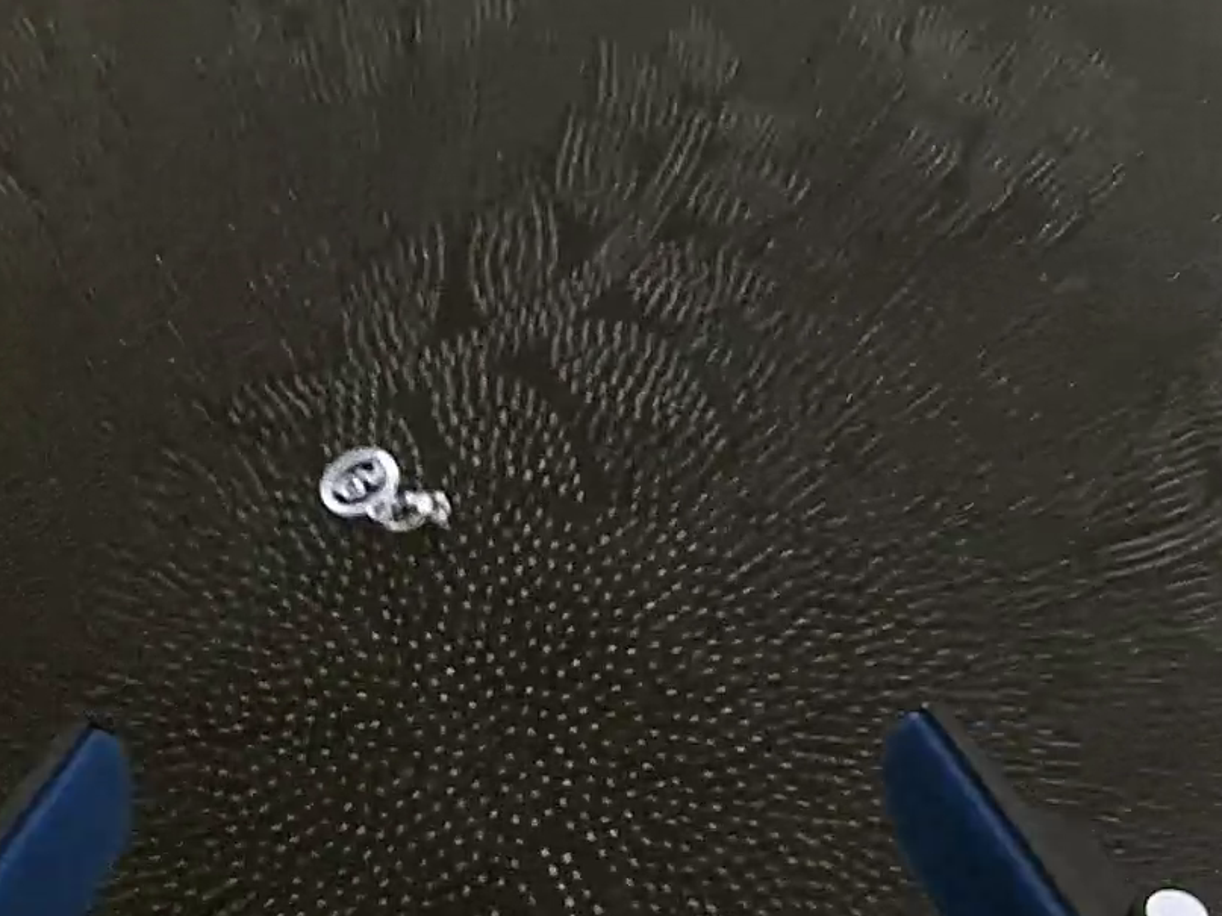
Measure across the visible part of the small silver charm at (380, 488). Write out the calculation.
Physical size ≈ 2.2 cm
Edges: (324, 472), (449, 508)
Size in the image = √((449 - 324)² + (508 - 472)²) = 130 px
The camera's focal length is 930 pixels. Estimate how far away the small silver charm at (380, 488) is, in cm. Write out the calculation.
Distance from the camera = focal length × physical size / size in the image = 930 × 2.2 / 130 = 15.7 cm
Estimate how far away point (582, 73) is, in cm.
19.0
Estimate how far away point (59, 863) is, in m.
0.089
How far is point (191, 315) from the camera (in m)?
0.163
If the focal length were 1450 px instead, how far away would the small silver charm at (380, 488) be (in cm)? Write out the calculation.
Distance from the camera = focal length × physical size / size in the image = 1450 × 2.2 / 130 = 24.5 cm
